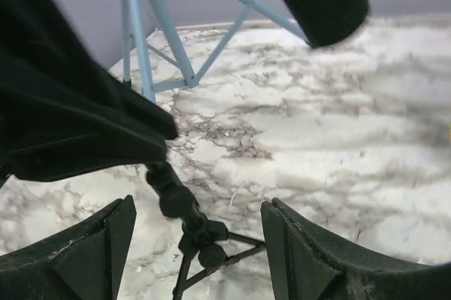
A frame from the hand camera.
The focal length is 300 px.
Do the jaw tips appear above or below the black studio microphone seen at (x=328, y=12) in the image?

below

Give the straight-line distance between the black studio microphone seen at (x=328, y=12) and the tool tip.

12.7 cm

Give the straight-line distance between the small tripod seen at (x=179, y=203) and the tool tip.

3.3 cm

